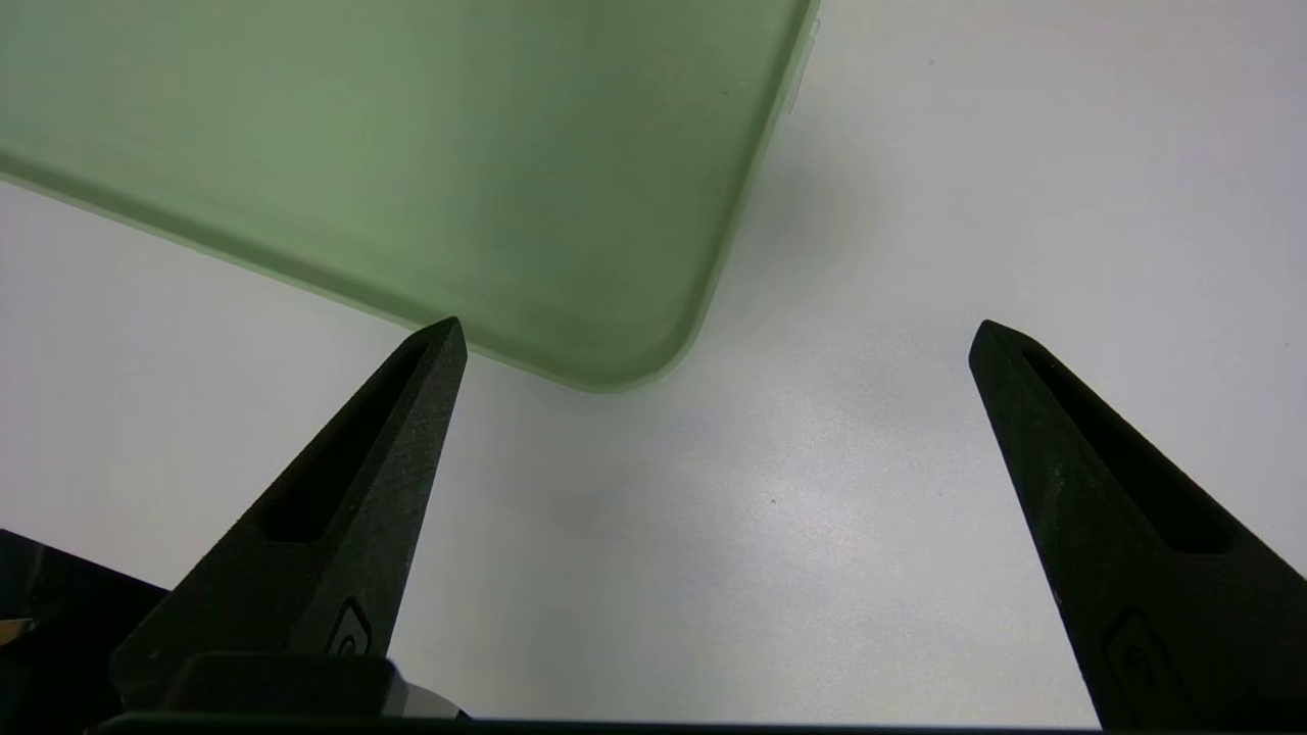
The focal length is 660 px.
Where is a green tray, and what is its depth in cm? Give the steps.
Pixel: (460, 152)
Edge pixels: (53, 196), (745, 196)
Span in pixels = 745 - 53 = 692 px
True span ≈ 25.3 cm
Distance = focal length × true span / span in pixels = 660 × 25.3 / 692 = 24.1 cm
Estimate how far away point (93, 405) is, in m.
0.257
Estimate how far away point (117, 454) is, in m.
0.260
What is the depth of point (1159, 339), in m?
0.225
